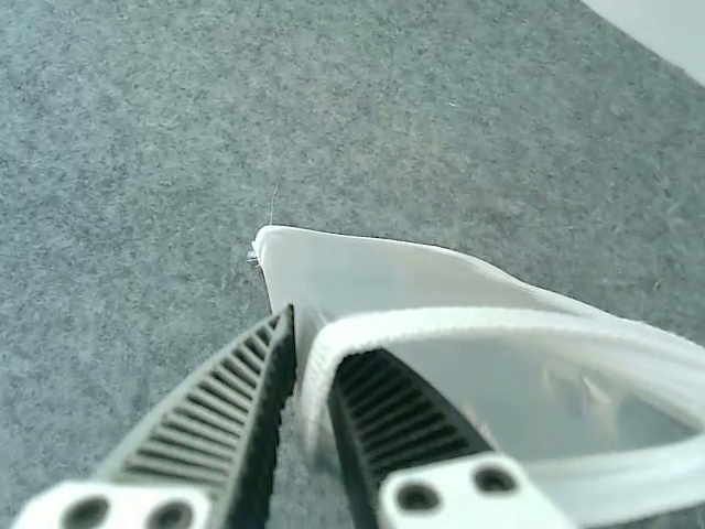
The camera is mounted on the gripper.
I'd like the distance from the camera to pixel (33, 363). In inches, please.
9.7 in
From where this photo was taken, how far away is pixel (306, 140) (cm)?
28.7 cm
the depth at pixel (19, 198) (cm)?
26.2 cm
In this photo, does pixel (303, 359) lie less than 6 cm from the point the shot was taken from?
No
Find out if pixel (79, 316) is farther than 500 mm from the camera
No
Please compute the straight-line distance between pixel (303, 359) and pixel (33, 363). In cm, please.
18.9 cm
